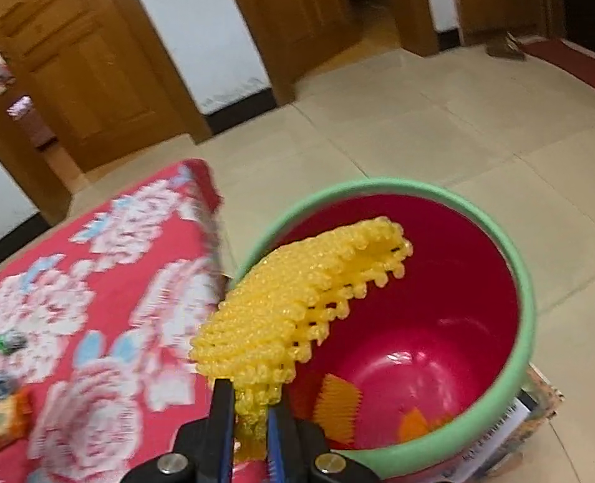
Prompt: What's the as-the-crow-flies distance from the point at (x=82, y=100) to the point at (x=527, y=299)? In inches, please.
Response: I'd say 86.1 inches.

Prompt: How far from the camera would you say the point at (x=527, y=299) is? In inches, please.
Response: The point at (x=527, y=299) sits about 8.5 inches away.

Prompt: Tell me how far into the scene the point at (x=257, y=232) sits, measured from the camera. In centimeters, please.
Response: That's 120.3 centimeters.

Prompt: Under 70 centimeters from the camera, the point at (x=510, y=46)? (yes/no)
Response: No

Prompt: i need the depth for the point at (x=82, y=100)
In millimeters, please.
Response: The point at (x=82, y=100) sits about 1764 millimeters away.

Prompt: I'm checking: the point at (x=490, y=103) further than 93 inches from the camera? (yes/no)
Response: No

